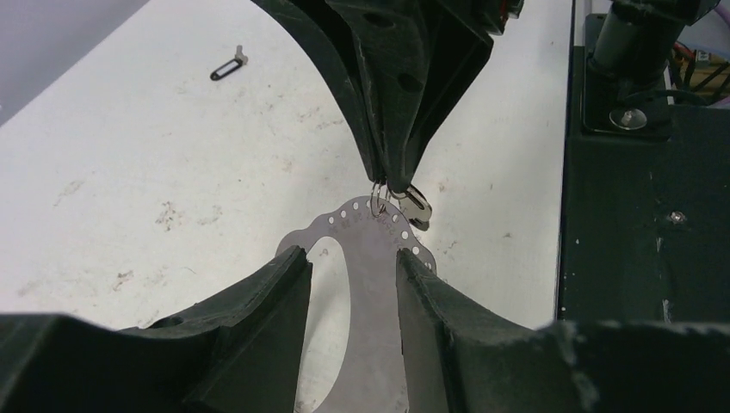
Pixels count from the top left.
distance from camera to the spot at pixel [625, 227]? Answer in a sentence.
Relative to the camera, the spot at pixel [625, 227] sits at a depth of 11.2 inches.
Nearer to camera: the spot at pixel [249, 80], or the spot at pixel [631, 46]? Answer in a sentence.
In the comparison between the spot at pixel [249, 80] and the spot at pixel [631, 46], the closer to the camera is the spot at pixel [631, 46].
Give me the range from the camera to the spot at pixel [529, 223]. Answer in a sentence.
The camera is separated from the spot at pixel [529, 223] by 11.8 inches.
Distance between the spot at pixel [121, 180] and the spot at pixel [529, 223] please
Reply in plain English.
Straight-line distance, the spot at pixel [121, 180] to the spot at pixel [529, 223]: 16.4 inches.
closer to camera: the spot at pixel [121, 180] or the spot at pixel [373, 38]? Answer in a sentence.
Between the spot at pixel [121, 180] and the spot at pixel [373, 38], the lens is nearest to the spot at pixel [373, 38].
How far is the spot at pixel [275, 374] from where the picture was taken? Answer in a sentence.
The spot at pixel [275, 374] has a depth from the camera of 3.8 inches.
